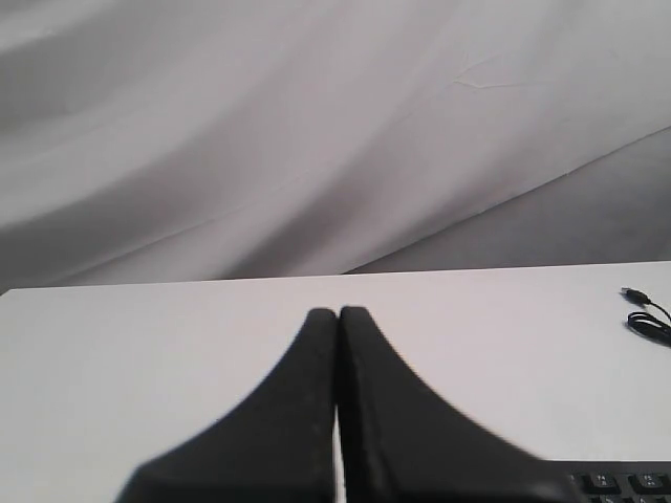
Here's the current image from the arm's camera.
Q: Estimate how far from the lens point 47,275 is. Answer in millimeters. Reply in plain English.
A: 775 millimeters, roughly.
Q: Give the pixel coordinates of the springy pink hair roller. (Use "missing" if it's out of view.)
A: missing
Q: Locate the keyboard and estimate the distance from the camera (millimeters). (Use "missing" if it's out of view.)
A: 629,484, 234 millimeters
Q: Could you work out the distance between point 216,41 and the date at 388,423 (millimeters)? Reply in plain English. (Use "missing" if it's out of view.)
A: missing
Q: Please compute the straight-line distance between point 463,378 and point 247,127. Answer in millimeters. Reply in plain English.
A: ~431 millimeters
